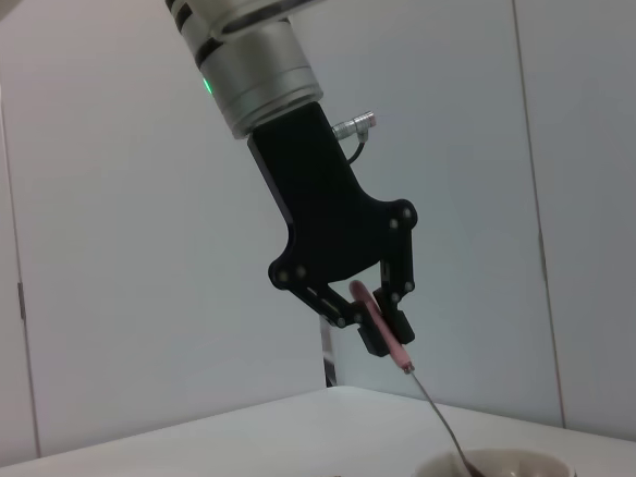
How far off is the point at (413, 438) from whoever took this picture? Roughly is fine. Write numbers in words.
sixty-nine centimetres
How far away from the viewer does the point at (65, 417) sit? Roughly is fine. Write numbers in words.
eighty-one centimetres
What distance separates the point at (53, 17) from the camera? Roughly is fine. Write numbers in words.
eighty-five centimetres
Tell me if the point at (601, 300) is farther away than the point at (247, 415).
no
How far from the camera would you say the point at (168, 340) is? Roughly is fine. Write numbers in words.
eighty-eight centimetres
how far away is the point at (5, 455) from the camera in this shot
Roughly is fine. Write numbers in words.
seventy-seven centimetres
